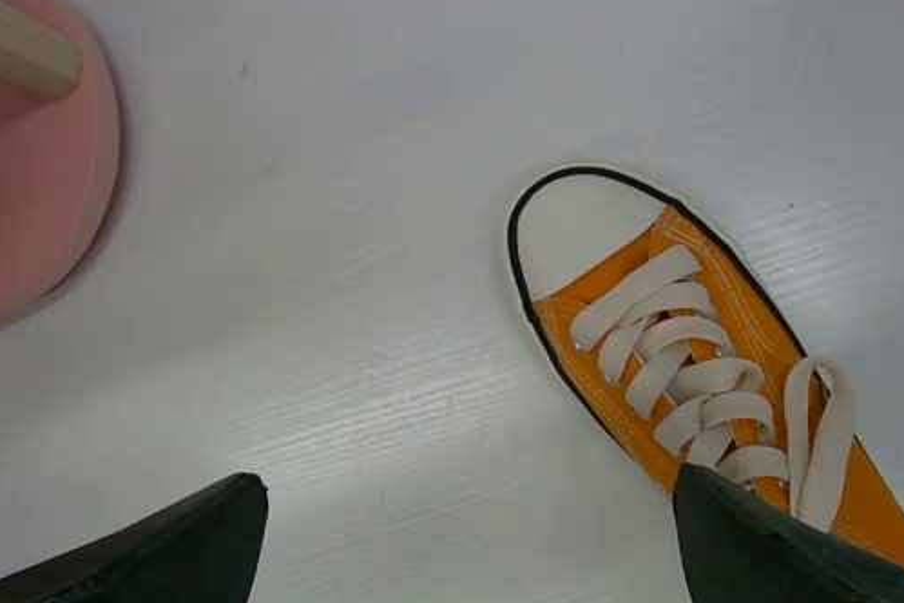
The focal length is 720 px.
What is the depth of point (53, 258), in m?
0.342
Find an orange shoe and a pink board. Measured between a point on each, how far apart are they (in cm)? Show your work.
Orange shoe: pixel (660, 330), depth ≈ 25.5 cm
Pink board: pixel (11, 167), depth ≈ 34.3 cm
Offset across the image ≈ 30.6 cm
Depth offset = 34.3 - 25.5 = 8.8 cm
Distance = sqrt(offset across the image^2 + depth offset^2) = sqrt(30.6^2 + 8.8^2) = 31.8 cm
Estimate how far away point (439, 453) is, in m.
0.331
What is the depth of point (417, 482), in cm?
33.3
